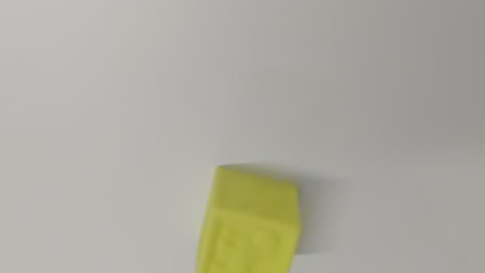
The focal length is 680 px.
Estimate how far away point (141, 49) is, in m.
0.429
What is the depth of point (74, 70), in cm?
43.4
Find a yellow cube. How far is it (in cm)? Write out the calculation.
Position in the image: (250, 233)
Endpoints: (203, 226), (296, 247)
Span in pixels = √((296 − 203)² + (247 − 226)²) = 95 px
Actual span ≈ 5.7 cm
Distance from the camera = focal length × actual span ÷ span in pixels = 680 × 5.7 ÷ 95 = 40.8 cm
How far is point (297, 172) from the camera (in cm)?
44.6
